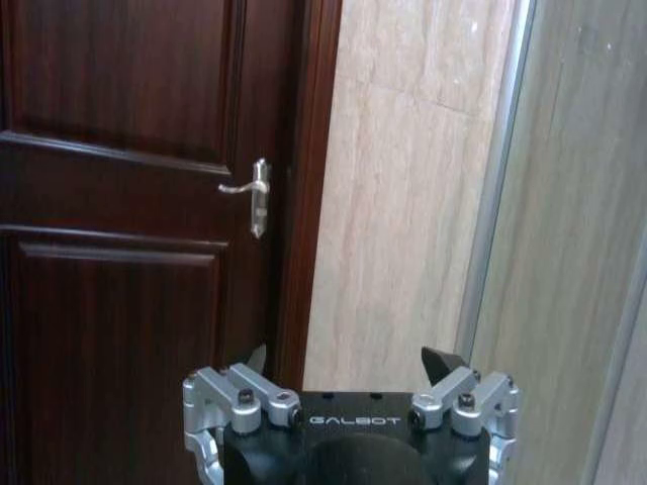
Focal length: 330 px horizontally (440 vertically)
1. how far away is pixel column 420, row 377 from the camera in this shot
Approximately 1042 millimeters.
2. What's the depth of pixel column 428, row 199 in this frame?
That's 944 millimeters.
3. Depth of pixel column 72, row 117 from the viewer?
It's about 698 millimeters away.
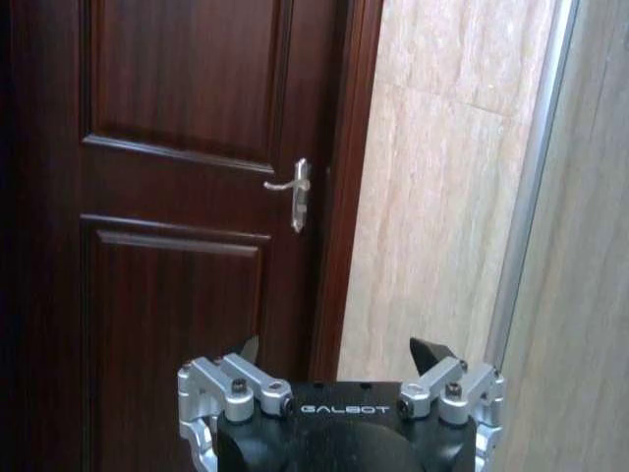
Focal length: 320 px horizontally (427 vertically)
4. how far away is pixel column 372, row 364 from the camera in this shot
Approximately 953 millimeters.
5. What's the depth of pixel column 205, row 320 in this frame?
That's 911 millimeters.
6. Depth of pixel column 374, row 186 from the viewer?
It's about 866 millimeters away.
